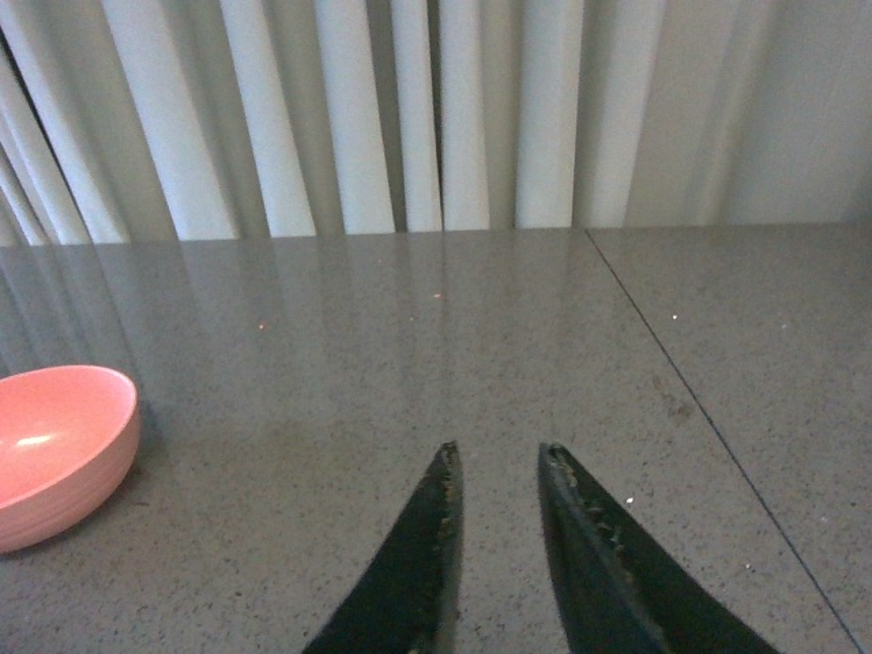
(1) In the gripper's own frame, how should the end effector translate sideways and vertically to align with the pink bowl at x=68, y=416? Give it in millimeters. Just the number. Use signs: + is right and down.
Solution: -265, 168
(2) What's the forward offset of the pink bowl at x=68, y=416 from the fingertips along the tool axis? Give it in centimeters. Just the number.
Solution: 21.9
